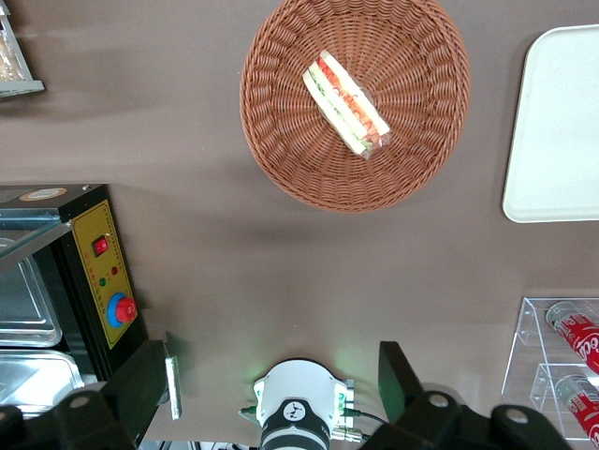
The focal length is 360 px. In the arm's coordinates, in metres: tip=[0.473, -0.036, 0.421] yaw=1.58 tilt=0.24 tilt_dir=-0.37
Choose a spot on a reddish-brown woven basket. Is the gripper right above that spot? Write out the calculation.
Reddish-brown woven basket: at (400, 47)
Where the gripper would land: (316, 161)
Error right in the image ≈ 0.109 m
Error up in the image ≈ 0.152 m
Image right, in the arm's axes = (cos(yaw), sin(yaw)) = (cos(1.58), sin(1.58)) = (-0.009, 1.000)
Image up, in the arm's axes = (-sin(yaw), cos(yaw)) = (-1.000, -0.009)
Move = error right * image right + error up * image up = 0.109 * (-0.009, 1.000) + 0.152 * (-1.000, -0.009) = (-0.153, 0.108) m
Goal = tip + move = (0.473, -0.036) + (-0.153, 0.108) = (0.320, 0.072) m
Distance to move = sqrt((-0.153)^2 + 0.108^2) = 0.187 m
Lined up (within 0.02 m)? 0.187 >= 0.02, so no
